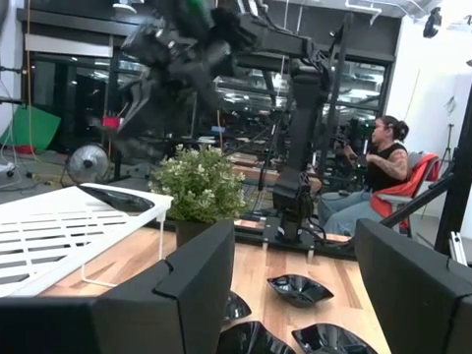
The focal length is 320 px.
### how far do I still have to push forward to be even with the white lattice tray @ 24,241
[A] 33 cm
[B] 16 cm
[B] 16 cm

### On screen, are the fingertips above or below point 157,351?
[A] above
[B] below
[A] above

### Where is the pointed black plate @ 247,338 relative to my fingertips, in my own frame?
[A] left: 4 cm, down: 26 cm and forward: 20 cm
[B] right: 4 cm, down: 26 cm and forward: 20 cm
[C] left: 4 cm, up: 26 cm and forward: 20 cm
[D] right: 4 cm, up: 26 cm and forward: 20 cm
[A] left: 4 cm, down: 26 cm and forward: 20 cm

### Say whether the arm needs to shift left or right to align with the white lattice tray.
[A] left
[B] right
[A] left

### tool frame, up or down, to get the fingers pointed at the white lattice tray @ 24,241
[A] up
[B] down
[B] down

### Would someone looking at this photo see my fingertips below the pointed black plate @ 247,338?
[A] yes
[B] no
[B] no

